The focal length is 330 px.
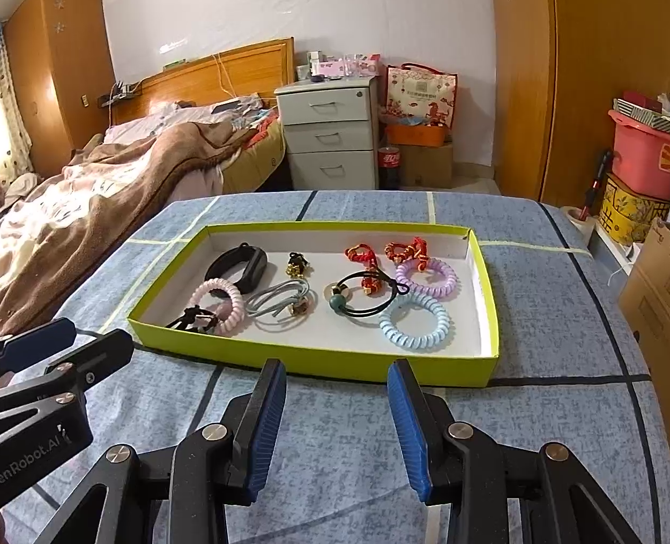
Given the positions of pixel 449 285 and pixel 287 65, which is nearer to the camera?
pixel 449 285

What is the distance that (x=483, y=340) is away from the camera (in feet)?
0.709

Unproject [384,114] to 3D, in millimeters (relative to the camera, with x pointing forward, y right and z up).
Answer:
(1462, 236, 763)

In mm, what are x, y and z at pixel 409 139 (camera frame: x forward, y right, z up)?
(1474, 358, 643)

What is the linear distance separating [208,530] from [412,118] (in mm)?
1676

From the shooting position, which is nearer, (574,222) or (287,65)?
(574,222)

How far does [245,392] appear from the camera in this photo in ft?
0.677

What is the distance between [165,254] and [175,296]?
0.101m

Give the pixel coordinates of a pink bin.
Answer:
[653, 152]

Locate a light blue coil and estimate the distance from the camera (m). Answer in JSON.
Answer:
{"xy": [415, 326], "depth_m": 0.239}

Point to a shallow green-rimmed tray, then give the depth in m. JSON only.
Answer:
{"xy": [314, 355], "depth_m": 0.197}

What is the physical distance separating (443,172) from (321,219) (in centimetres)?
136.6

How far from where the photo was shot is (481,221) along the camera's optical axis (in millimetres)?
350

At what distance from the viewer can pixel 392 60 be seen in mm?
1441

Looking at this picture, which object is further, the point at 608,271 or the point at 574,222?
the point at 574,222

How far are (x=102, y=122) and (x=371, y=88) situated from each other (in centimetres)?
190.1

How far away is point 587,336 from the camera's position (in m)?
0.204

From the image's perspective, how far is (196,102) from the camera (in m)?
1.678

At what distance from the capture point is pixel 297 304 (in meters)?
0.263

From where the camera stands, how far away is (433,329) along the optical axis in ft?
0.774

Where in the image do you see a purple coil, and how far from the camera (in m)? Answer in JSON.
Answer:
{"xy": [426, 278], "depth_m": 0.283}
